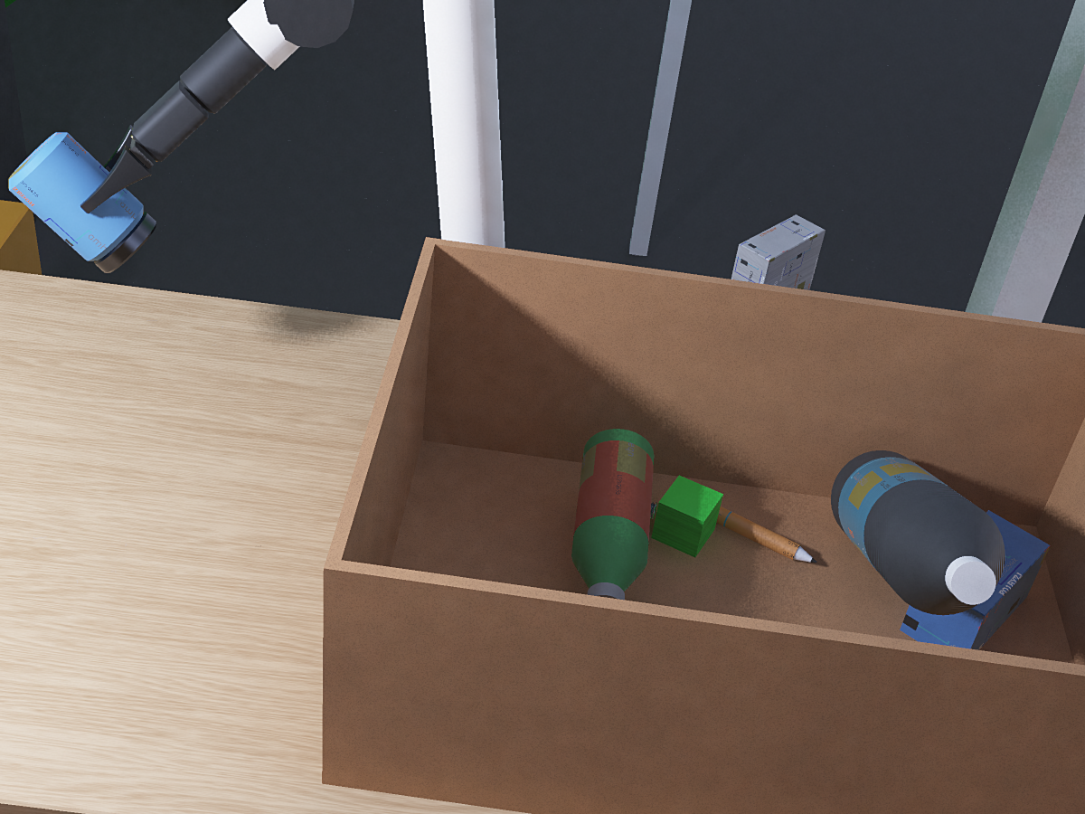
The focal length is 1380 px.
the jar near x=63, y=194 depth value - 115.2 centimetres
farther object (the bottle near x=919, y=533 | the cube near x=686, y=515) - the cube
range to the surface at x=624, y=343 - 121.3 centimetres
